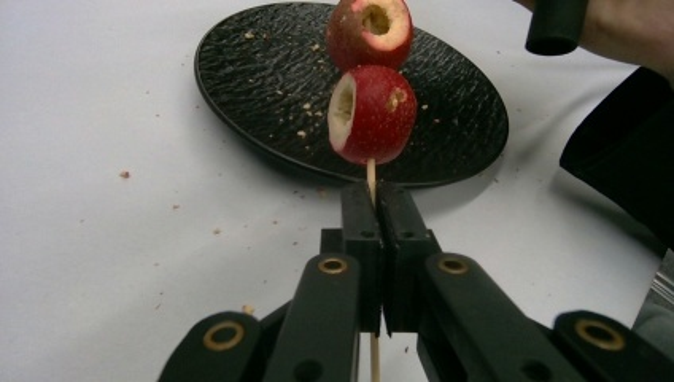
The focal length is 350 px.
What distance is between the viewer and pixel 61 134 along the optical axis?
17.8cm

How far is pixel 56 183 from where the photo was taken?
0.158m

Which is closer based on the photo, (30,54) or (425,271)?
(425,271)

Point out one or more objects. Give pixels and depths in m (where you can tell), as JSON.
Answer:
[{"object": "thin wooden skewer", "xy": [369, 171]}, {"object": "black textured plate", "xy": [263, 72], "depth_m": 0.229}]

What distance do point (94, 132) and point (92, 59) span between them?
7.3 cm

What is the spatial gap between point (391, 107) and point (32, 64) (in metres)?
0.238

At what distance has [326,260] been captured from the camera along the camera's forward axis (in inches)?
2.89

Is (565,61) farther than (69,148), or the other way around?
(565,61)

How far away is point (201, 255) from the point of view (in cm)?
14.9

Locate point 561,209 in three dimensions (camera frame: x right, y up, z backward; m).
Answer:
(0.141, -0.011, -0.215)

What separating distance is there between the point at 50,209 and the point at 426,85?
24.1 cm

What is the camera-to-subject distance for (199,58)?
0.673 feet

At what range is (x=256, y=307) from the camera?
13.9 cm

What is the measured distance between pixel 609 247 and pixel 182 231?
0.234m

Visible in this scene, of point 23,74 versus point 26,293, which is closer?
point 26,293

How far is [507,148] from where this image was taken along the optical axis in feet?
0.812

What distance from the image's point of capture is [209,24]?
11.00 inches

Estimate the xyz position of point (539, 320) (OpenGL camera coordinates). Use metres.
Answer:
(0.094, -0.060, -0.159)
